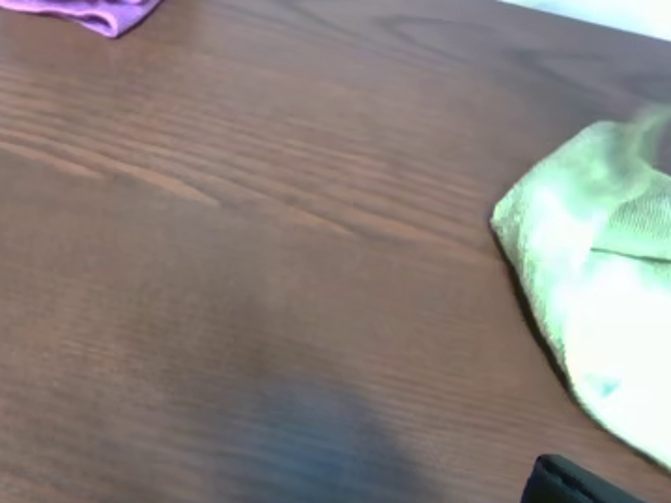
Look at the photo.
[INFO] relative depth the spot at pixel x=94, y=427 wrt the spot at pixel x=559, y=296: -10.4 cm
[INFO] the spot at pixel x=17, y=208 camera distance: 27.6 cm
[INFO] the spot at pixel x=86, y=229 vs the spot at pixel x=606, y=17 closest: The spot at pixel x=86, y=229
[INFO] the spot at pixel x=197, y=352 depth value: 25.2 cm
